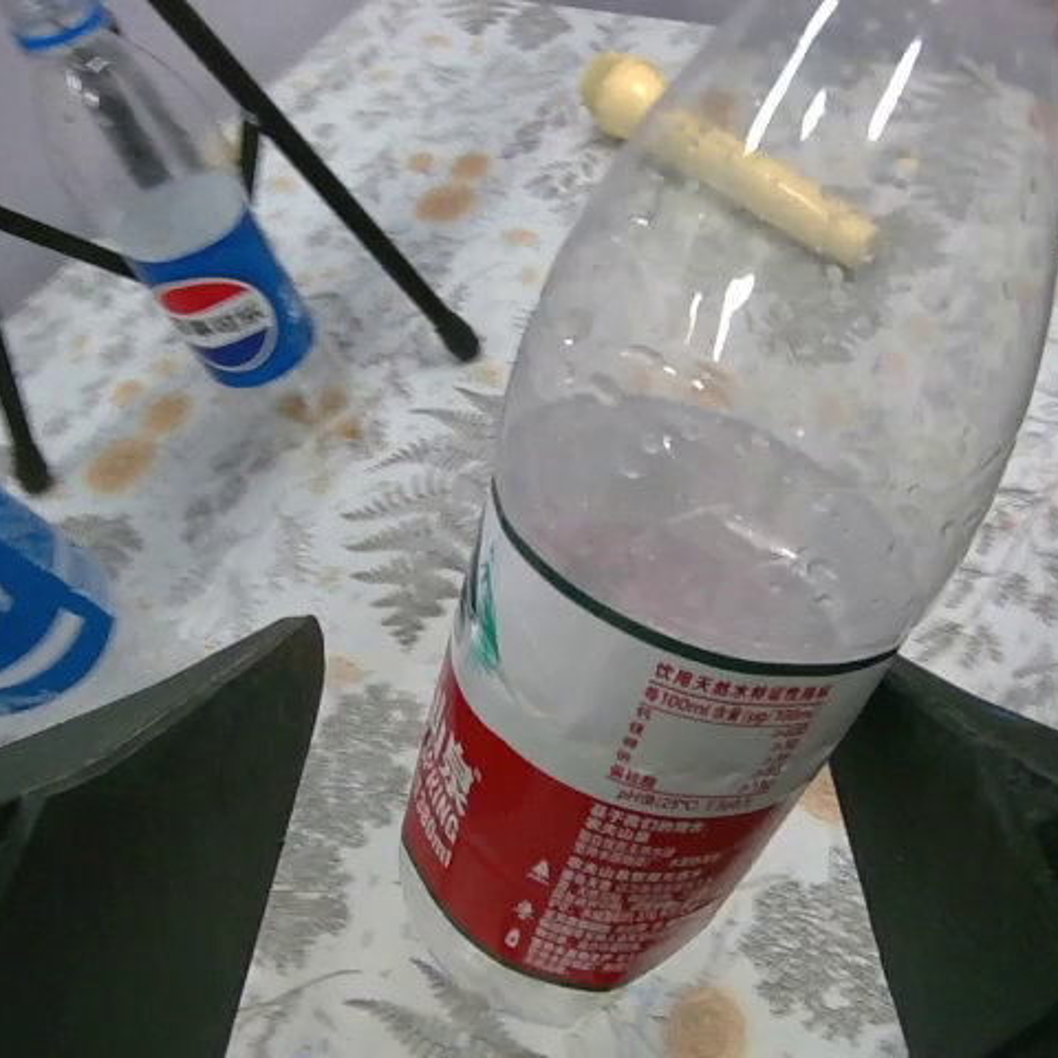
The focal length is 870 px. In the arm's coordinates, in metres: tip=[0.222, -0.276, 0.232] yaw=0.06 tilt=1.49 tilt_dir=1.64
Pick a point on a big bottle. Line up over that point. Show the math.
Big bottle: at (772, 384)
Going straight down, the gripper lands at: (656, 910)
Error right in the picture ≈ 0.030 m
Error up in the picture ≈ -0.015 m (measured in the arm's xy plane; from this camera angle, the point appears above the landing spot)
Picture right, in the arm's axes = (cos(yaw), sin(yaw)) = (cos(0.06), sin(0.06)) = (0.998, 0.060)
Picture up, in the arm's axes = (-sin(yaw), cos(yaw)) = (-0.060, 0.998)
Move = error right × picture right + error up × picture up = 0.030 × (0.998, 0.060) + (-0.015) × (-0.060, 0.998) = (0.031, -0.013) m
Target = tip + move = (0.222, -0.276) + (0.031, -0.013) = (0.253, -0.289) m
Length of the move = √(0.031² + (-0.013)²) = 0.034 m
Lined up to begin with (within 0.02 m)? 0.034 ≥ 0.02, so no
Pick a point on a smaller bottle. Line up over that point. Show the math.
Smaller bottle: at (139, 153)
Going straight down, the gripper lands at: (656, 910)
Error right in the picture ≈ -0.167 m
Error up in the picture ≈ 0.226 m
Picture right, in the arm's axes = (cos(yaw), sin(yaw)) = (cos(0.06), sin(0.06)) = (0.998, 0.060)
Picture up, in the arm's axes = (-sin(yaw), cos(yaw)) = (-0.060, 0.998)
Move = error right × picture right + error up × picture up = -0.167 × (0.998, 0.060) + 0.226 × (-0.060, 0.998) = (-0.180, 0.216) m
Target = tip + move = (0.222, -0.276) + (-0.180, 0.216) = (0.042, -0.060) m
Length of the move = √((-0.180)² + 0.216²) = 0.281 m
Lined up to begin with (within 0.02 m)? 0.281 ≥ 0.02, so no
